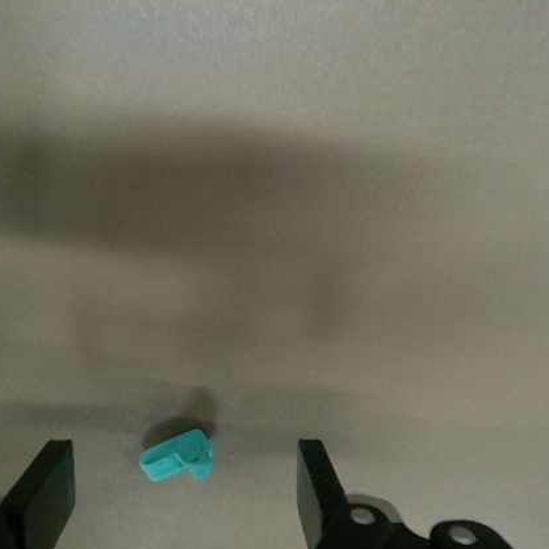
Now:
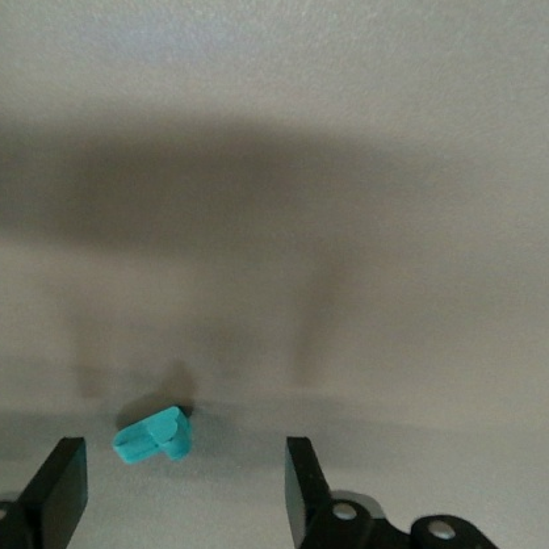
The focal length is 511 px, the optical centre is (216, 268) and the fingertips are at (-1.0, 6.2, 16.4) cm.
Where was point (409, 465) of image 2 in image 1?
[418, 465]
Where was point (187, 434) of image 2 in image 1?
[209, 455]
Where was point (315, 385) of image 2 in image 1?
[325, 386]
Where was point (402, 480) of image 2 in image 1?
[412, 479]
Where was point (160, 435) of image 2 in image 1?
[185, 455]
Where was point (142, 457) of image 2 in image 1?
[166, 475]
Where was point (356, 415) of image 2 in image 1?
[365, 416]
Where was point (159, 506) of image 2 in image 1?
[178, 519]
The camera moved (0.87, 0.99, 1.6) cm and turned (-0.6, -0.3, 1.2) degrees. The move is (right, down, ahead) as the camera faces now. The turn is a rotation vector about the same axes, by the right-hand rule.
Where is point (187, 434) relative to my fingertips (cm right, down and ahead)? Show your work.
Match in image 1: (209, 455)
Lens distortion: small
Corrected for the turn = (209, 455) rotated by (0.6, 0.3, -1.2) degrees = (216, 449)
Disparity in x = 216 - 187 = 29 px
Pixels from centre = 216 - 216 = 0 px
Depth = (focal length · move right - pixels from centre · move ahead) / disparity = (511 · 0.87 - 0 · 1.6) / 29 = (444.57 - 0) / 29 = 444.57 / 29 = 15.3 cm
Right of the camera = (x - centre x) · depth / focal length = (187 - 216) · 15.3 / 511 = -0.9 cm
Down from the camera = (y - centre y) · depth / focal length = (434 - 268) · 15.3 / 511 = 5.0 cm
From the fingertips = (right, down, depth) - fingertips = (-0.9, 5.0, 15.3) - (-1.0, 6.2, 16.4) = (0.1, -1.2, -1.1) cm
Between the fingers? maybe
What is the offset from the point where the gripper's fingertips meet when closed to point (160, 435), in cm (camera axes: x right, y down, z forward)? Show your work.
Match in image 1: (185, 455)
Lens distortion: small
Corrected for the turn = (185, 455) rotated by (0.6, 0.3, -1.2) degrees = (192, 449)
Disparity in x = 192 - 160 = 32 px
Pixels from centre = 192 - 216 = -24 px
Depth = (focal length · move right - pixels from centre · move ahead) / disparity = (511 · 0.87 - (-24) · 1.6) / 32 = (444.57 - (-38.4)) / 32 = 482.97 / 32 = 15.1 cm
Right of the camera = (x - centre x) · depth / focal length = (160 - 216) · 15.1 / 511 = -1.7 cm
Down from the camera = (y - centre y) · depth / focal length = (435 - 268) · 15.1 / 511 = 4.9 cm
From the fingertips = (right, down, depth) - fingertips = (-1.7, 4.9, 15.1) - (-1.0, 6.2, 16.4) = (-0.7, -1.3, -1.3) cm
Between the fingers? maybe
